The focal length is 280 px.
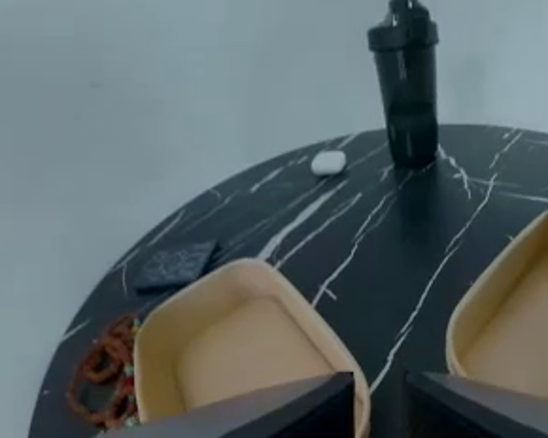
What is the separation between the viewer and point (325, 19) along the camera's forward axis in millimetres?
579

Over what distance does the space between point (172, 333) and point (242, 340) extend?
57 mm

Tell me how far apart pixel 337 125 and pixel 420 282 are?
551mm

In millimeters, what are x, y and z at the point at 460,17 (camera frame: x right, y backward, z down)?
(379, -479, -474)

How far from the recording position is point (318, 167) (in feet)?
1.364

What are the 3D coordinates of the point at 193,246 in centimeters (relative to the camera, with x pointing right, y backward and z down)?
(-9.7, -36.0, 3.2)

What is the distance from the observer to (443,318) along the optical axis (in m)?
0.169

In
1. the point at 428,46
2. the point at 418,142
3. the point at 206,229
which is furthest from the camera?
the point at 206,229

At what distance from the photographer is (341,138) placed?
1.735 ft

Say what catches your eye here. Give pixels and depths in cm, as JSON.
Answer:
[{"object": "black shaker bottle", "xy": [407, 82], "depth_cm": 30.4}]

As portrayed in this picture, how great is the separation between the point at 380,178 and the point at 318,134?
1.194 ft

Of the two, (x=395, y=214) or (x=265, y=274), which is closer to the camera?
(x=265, y=274)

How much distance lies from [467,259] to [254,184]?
1.150 feet

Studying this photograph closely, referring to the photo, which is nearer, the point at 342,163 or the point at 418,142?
the point at 418,142

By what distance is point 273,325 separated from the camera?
0.715 ft

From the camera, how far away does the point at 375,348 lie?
0.175m

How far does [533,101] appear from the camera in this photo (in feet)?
1.635

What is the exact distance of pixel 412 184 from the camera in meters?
0.323
